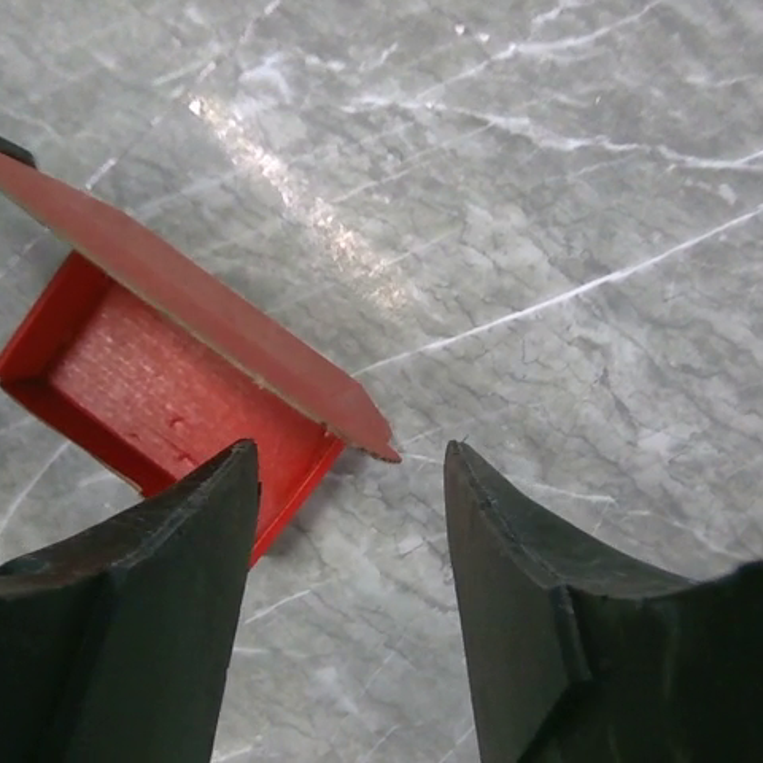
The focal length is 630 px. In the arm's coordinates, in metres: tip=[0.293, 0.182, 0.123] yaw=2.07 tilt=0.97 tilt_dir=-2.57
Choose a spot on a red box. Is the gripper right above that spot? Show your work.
Red box: pixel (96, 361)
Where the gripper would land: (387, 448)
Error right in the picture ~ -0.126 m
Error up in the picture ~ 0.037 m
Picture right, in the arm's axes = (cos(yaw), sin(yaw)) = (cos(2.07), sin(2.07)) = (-0.479, 0.878)
Picture up, in the arm's axes = (-sin(yaw), cos(yaw)) = (-0.878, -0.479)
Move = error right * picture right + error up * picture up = -0.126 * (-0.479, 0.878) + 0.037 * (-0.878, -0.479) = (0.028, -0.128) m
Target = tip + move = (0.293, 0.182) + (0.028, -0.128) = (0.321, 0.054) m
Length of the move = sqrt(0.028**2 + (-0.128)**2) = 0.131 m
Lined up (within 0.02 m)? 0.131 >= 0.02, so no
